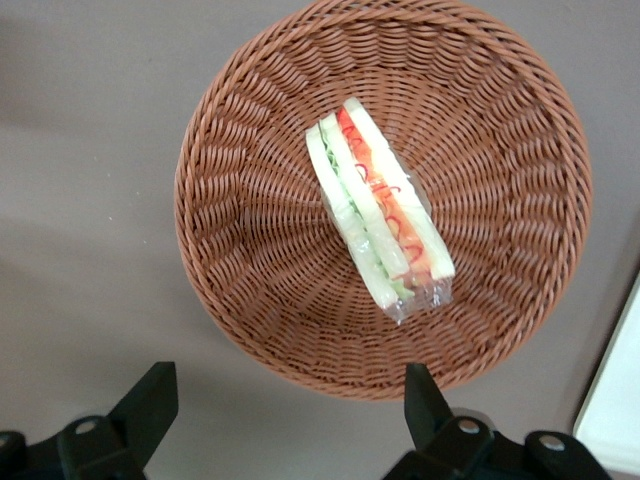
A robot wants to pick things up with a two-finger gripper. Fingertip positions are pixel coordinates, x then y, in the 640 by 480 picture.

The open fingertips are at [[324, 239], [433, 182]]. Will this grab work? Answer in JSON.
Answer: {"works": true}

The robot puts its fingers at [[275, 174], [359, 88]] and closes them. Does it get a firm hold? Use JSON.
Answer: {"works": false, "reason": "off_balance"}

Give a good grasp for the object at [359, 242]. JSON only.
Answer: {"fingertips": [[320, 233], [431, 175]]}

